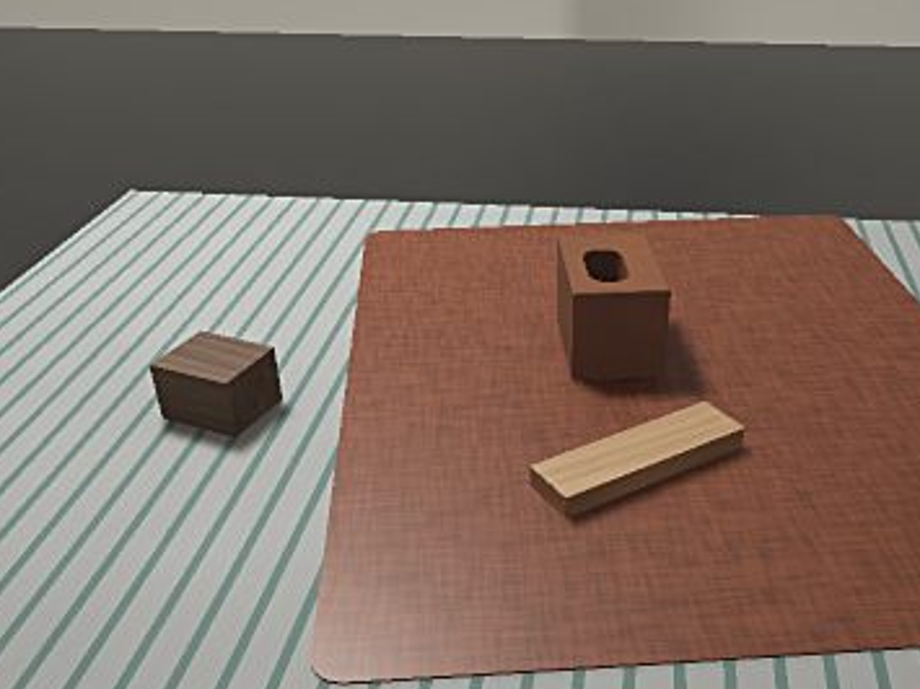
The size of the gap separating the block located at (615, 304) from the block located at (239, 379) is 12.2 centimetres.
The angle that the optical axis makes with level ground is 28 degrees.
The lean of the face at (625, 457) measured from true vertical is 89 degrees.
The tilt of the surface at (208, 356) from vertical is 90 degrees.
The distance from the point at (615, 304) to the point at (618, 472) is 8.6 centimetres.
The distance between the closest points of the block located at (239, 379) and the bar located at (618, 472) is 12.0 centimetres.
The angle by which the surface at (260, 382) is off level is 90 degrees.
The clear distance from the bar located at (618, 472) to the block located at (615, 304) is 3.7 centimetres.
